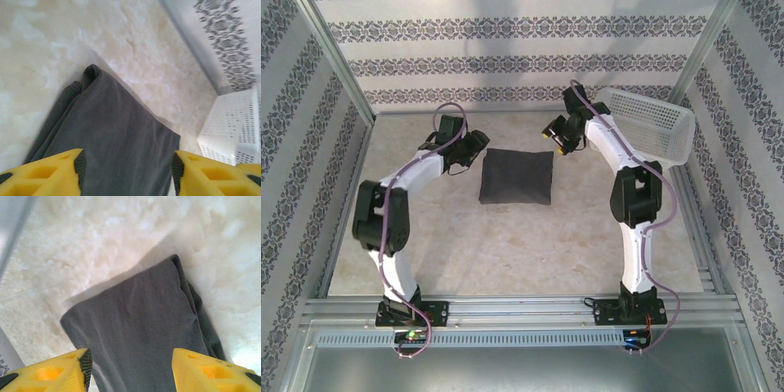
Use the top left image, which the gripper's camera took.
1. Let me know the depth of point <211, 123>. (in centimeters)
~46.1 centimeters
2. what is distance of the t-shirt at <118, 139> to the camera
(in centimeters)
~22.9 centimeters
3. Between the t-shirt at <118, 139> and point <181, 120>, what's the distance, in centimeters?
~21.9 centimeters
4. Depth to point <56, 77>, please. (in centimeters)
~18.5 centimeters
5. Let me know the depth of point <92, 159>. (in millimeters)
~200 millimeters
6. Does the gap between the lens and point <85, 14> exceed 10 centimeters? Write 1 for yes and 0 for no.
1
